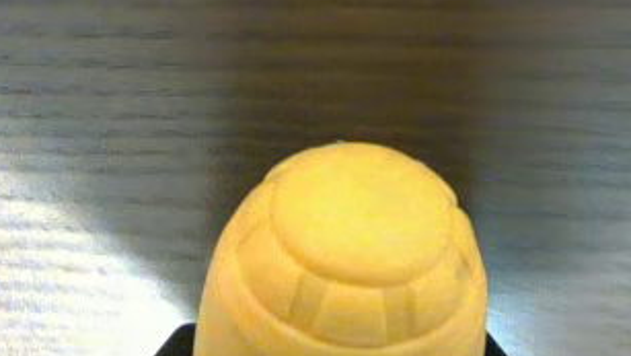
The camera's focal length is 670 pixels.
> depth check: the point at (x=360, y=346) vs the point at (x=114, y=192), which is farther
The point at (x=114, y=192) is more distant.
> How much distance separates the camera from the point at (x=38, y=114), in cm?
Approximately 8.8 cm.
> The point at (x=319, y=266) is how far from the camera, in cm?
I'd say 6.4 cm.
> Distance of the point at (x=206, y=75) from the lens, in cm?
Looks like 8.4 cm.
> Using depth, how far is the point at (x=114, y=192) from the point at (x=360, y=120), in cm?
The distance is about 3.6 cm.
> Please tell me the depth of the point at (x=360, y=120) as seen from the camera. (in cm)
It's about 8.6 cm away.
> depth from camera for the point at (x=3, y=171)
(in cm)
I'd say 9.3 cm.
